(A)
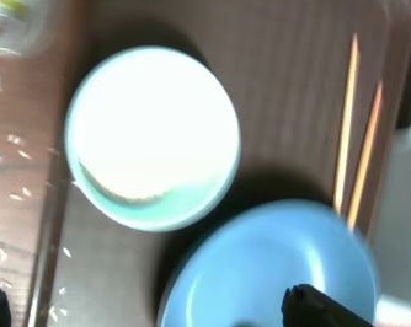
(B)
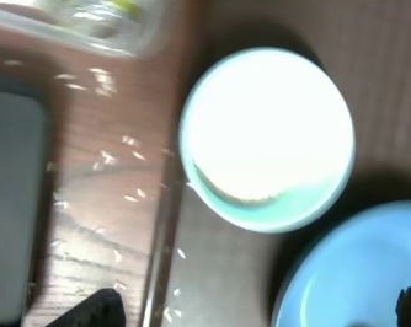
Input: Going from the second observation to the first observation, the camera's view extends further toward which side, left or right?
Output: right
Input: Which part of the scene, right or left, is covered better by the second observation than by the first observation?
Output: left
